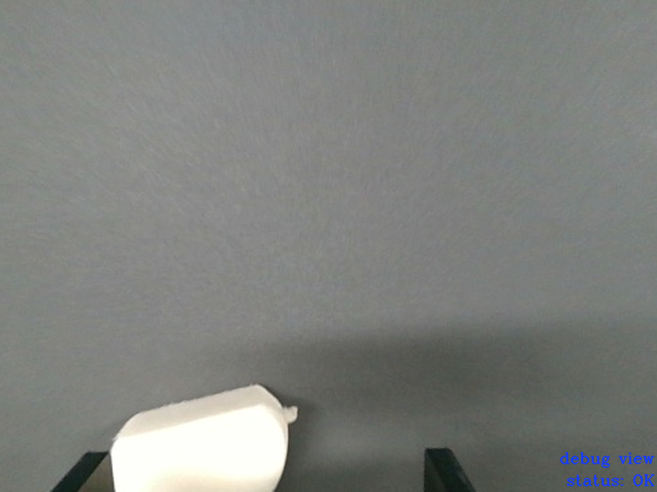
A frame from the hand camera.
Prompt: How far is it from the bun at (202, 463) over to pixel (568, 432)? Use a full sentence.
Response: The distance from the bun at (202, 463) to pixel (568, 432) is 15.1 centimetres.

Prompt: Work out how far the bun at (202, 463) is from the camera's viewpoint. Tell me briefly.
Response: The bun at (202, 463) sits 17.8 centimetres from the camera.

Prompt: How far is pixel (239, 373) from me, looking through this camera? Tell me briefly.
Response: From the lens, pixel (239, 373) is about 21.5 centimetres away.

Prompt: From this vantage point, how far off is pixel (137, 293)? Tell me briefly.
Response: Judging by eye, pixel (137, 293) is 21.3 centimetres from the camera.

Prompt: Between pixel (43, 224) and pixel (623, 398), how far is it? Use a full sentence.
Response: A straight line from pixel (623, 398) to pixel (43, 224) would be 25.1 centimetres long.

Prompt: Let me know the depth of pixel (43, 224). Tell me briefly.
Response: The scene depth at pixel (43, 224) is 21.2 centimetres.

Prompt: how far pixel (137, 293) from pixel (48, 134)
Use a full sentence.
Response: Taking depth into account, pixel (137, 293) and pixel (48, 134) are 7.4 centimetres apart.

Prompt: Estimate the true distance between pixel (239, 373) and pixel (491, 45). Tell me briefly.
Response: Between pixel (239, 373) and pixel (491, 45), the distance is 16.9 centimetres.

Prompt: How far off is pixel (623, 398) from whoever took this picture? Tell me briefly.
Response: From the lens, pixel (623, 398) is about 22.3 centimetres away.

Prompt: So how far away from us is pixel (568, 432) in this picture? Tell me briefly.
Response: In camera coordinates, pixel (568, 432) has a depth of 22.2 centimetres.

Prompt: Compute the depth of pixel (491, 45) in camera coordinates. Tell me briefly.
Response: The z-distance from the camera to pixel (491, 45) is 22.4 centimetres.

